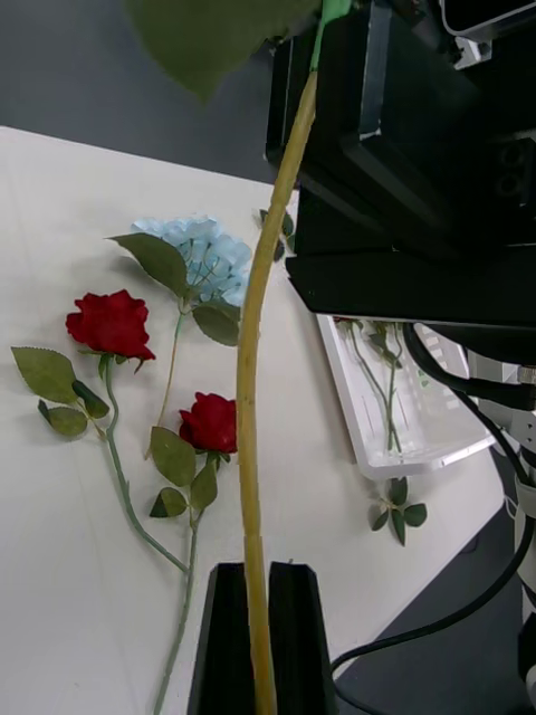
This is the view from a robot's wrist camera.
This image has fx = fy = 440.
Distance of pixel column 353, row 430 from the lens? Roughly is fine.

26 inches

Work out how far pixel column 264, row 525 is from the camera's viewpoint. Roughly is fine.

21 inches

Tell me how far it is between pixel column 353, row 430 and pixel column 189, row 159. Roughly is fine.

59 inches

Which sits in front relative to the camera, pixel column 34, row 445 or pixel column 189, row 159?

pixel column 34, row 445

